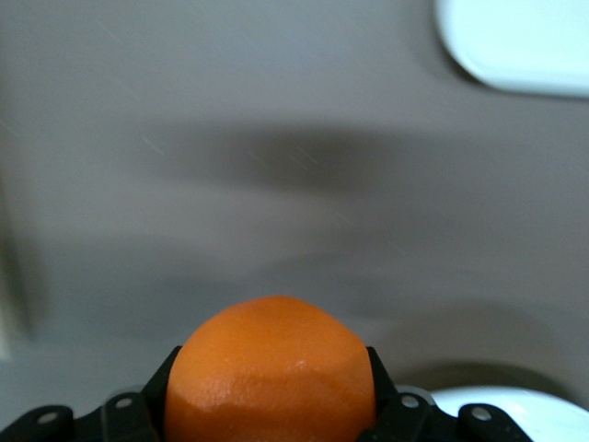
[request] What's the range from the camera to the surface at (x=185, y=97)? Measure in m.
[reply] 0.176 m.
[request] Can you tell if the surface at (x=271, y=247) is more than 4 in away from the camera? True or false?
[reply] True.
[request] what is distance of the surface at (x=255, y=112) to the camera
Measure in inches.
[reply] 7.0 in.
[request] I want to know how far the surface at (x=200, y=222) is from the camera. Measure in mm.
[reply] 202 mm.
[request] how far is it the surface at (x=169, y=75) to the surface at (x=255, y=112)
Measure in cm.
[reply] 4.4 cm.
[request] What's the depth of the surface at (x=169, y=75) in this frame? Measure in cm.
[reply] 17.2 cm.
